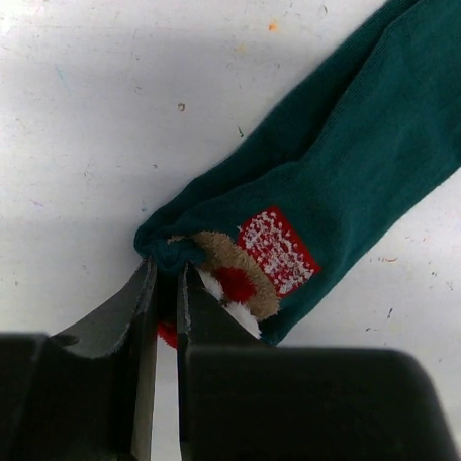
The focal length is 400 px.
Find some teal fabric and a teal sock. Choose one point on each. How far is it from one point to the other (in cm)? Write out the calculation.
Teal fabric: pixel (344, 163), depth ≈ 16.0 cm
Teal sock: pixel (290, 129), depth ≈ 15.4 cm
Offset across the image ≈ 2.6 cm
Depth offset = 16.0 − 15.4 = 0.6 cm
Distance = √(offset across the image² + depth offset²) = √(2.6² + 0.6²) = 2.7 cm
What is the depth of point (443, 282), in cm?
23.2
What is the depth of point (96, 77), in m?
0.128
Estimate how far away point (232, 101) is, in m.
0.146
